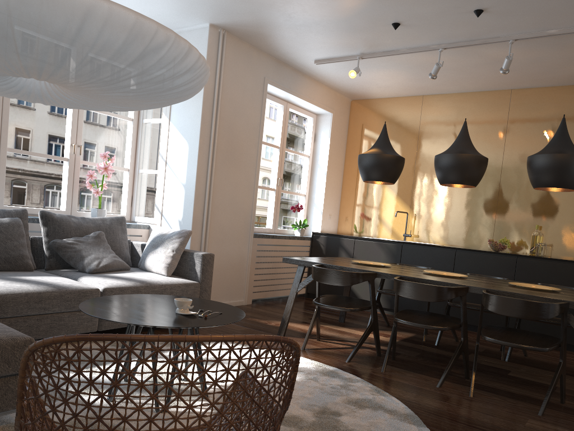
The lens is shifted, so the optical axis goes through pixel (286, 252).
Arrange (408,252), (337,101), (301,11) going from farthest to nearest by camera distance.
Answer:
1. (337,101)
2. (408,252)
3. (301,11)

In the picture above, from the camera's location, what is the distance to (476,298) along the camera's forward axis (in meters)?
5.35

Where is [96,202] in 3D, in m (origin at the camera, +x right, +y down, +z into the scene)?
(-19.31, -5.12, 50.30)

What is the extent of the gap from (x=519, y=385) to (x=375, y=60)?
355 centimetres

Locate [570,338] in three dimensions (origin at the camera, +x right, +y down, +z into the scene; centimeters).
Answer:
(277, 84, 484)

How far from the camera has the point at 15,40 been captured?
5.31 ft

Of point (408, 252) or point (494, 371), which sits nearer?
point (494, 371)

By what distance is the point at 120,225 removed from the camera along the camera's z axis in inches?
180

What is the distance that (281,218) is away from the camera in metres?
52.6

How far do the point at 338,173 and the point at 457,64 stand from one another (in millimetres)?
2280

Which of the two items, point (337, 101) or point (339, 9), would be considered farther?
point (337, 101)

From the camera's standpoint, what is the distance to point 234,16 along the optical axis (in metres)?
4.50

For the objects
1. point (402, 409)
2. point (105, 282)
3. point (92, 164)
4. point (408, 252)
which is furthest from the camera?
point (408, 252)

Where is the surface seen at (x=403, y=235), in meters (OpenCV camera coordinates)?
(1.51, -0.22, 6.42)

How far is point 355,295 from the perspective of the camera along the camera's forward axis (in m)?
6.20

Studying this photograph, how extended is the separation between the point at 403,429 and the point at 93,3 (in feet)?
7.39

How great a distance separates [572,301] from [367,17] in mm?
2803

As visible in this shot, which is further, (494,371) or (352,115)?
(352,115)

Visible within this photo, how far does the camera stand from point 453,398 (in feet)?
10.1

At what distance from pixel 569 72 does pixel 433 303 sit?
2772mm

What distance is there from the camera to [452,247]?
550cm

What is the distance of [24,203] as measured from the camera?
47749 mm

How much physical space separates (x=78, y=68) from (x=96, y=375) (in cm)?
175
